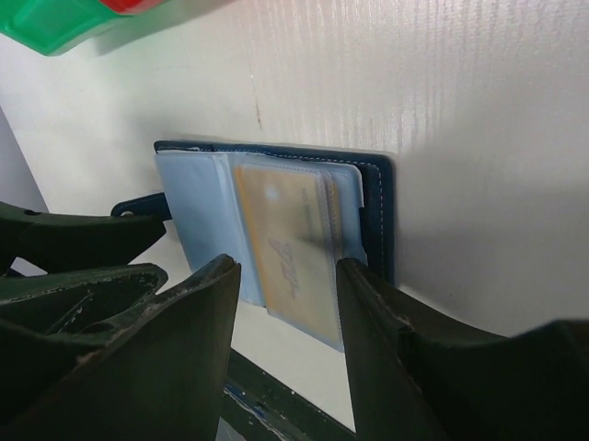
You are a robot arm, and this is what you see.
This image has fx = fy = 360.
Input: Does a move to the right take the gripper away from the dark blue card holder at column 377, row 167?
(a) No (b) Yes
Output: (a)
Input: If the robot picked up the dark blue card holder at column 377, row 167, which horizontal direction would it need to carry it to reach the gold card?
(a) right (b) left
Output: (b)
